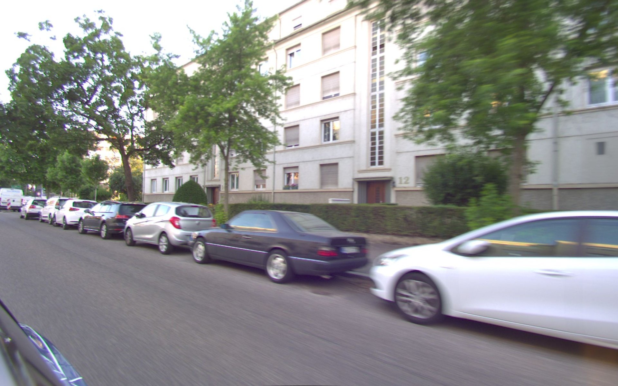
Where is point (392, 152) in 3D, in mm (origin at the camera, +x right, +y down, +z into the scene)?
(5156, -2229, 18798)

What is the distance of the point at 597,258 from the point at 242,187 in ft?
85.8

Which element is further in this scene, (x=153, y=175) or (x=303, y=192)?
(x=153, y=175)

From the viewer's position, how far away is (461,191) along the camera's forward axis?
36.7 ft

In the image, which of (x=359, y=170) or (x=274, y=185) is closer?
(x=359, y=170)

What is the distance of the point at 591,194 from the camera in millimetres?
12872

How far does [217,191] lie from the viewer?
31.3 meters

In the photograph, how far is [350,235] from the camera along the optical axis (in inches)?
240

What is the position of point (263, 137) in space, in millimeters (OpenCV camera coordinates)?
(-2055, -2686, 16263)

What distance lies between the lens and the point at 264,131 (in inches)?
627

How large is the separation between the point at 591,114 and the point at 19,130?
92.0 ft

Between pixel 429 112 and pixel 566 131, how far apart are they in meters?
11.1

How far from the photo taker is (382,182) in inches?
772

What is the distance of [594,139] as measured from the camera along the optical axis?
12.9 meters

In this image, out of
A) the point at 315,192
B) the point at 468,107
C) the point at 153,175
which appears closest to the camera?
the point at 468,107

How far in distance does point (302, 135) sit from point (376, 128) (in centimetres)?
572

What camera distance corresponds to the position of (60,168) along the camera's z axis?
111 ft

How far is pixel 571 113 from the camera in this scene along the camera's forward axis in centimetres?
964

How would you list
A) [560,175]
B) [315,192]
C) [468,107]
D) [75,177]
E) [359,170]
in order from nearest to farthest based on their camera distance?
[468,107] → [560,175] → [359,170] → [315,192] → [75,177]

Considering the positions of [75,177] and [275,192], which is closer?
[275,192]

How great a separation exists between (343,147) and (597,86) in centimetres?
1590

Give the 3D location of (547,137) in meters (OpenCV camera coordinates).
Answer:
(10.52, -2.31, 13.92)

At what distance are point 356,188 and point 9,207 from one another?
3702 cm
